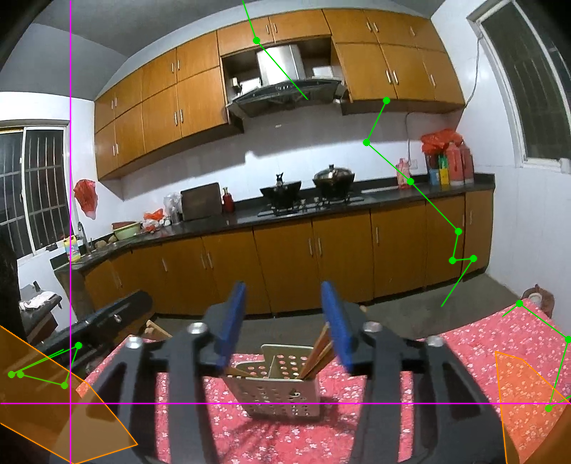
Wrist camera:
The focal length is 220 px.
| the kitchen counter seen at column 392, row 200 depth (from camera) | 1.3 m |
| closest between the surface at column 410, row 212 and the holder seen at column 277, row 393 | the holder seen at column 277, row 393 |
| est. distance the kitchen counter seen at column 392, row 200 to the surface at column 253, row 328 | 1.3 m |
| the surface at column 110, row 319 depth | 0.1 m |
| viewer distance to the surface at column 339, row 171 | 1.5 m |
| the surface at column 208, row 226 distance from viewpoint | 1.5 m |
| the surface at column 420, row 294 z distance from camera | 1.4 m |
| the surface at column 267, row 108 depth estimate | 1.6 m |
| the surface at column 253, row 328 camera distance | 1.5 m |
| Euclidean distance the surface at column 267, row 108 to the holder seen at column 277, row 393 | 1.8 m |
